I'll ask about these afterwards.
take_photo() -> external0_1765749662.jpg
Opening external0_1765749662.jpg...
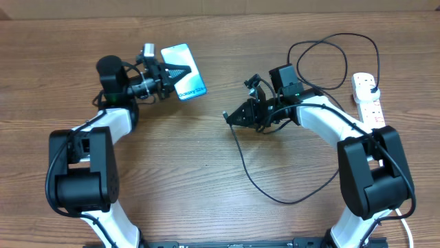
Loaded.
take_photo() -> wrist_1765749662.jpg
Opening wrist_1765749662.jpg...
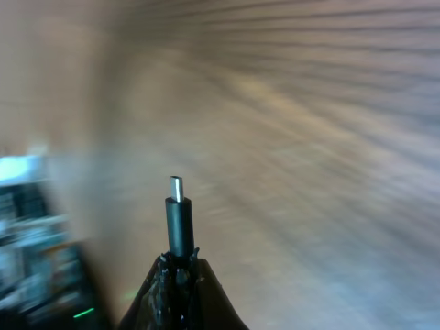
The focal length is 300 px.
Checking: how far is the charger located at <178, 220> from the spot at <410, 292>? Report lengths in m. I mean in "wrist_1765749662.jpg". My estimate is 0.110 metres.
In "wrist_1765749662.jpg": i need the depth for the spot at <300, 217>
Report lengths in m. Maybe 0.173 metres.
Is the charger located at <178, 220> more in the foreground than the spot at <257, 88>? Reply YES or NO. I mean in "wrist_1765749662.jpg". YES
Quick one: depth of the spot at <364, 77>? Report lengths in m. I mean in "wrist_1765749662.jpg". Maybe 0.139 metres.
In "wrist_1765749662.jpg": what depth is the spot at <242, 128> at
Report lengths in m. About 0.201 metres.
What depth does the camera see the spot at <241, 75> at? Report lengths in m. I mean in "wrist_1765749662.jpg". The camera is 0.196 metres from the spot at <241, 75>.
